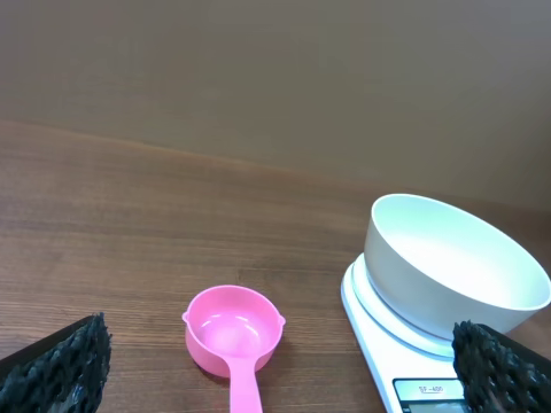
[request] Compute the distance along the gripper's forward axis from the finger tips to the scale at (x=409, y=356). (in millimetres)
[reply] 155 millimetres
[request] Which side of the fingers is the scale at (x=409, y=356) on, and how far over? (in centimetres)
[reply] right 10.0 centimetres
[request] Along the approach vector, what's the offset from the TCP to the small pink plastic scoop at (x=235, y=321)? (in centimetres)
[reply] 16.8 centimetres
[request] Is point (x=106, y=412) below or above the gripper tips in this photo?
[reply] below
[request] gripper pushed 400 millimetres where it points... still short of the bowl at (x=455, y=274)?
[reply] no
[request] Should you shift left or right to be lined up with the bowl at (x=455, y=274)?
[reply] right
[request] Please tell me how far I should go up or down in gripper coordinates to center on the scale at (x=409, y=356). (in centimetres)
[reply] down 17.8 centimetres
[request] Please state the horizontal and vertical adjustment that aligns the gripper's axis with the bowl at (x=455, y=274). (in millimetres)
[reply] right 180 millimetres / down 172 millimetres
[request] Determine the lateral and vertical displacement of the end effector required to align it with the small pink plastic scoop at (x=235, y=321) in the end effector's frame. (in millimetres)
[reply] left 46 millimetres / down 152 millimetres
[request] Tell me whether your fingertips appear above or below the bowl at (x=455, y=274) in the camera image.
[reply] below
